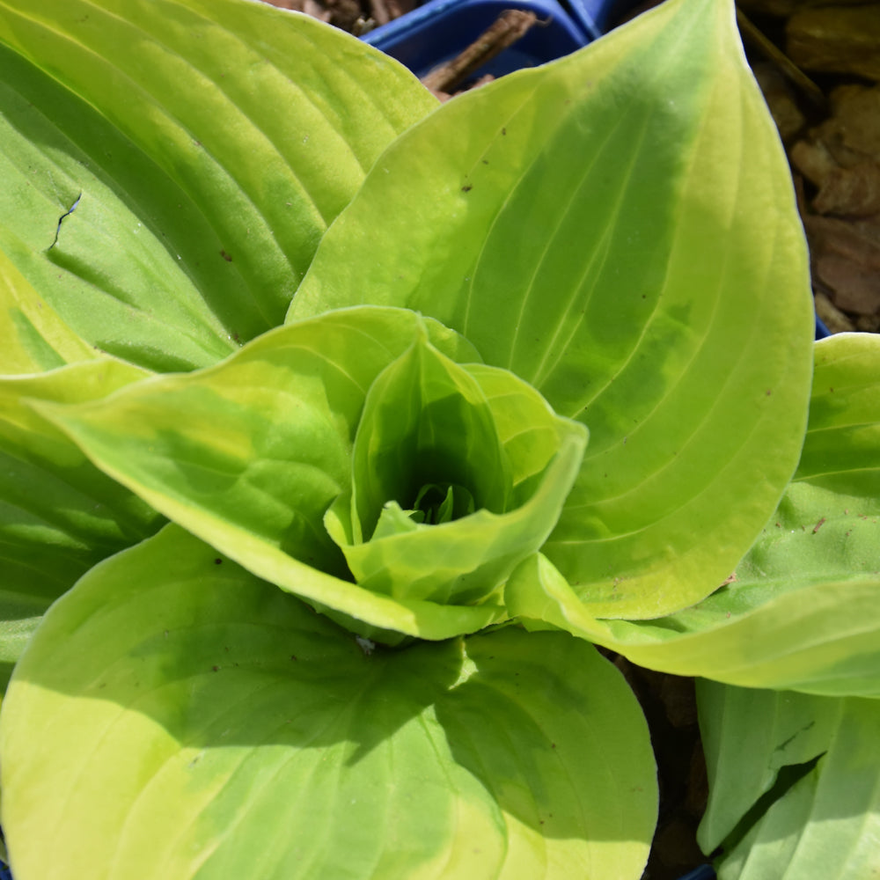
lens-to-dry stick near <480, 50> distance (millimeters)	436
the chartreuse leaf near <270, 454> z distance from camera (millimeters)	264
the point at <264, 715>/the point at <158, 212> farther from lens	point at <158, 212>
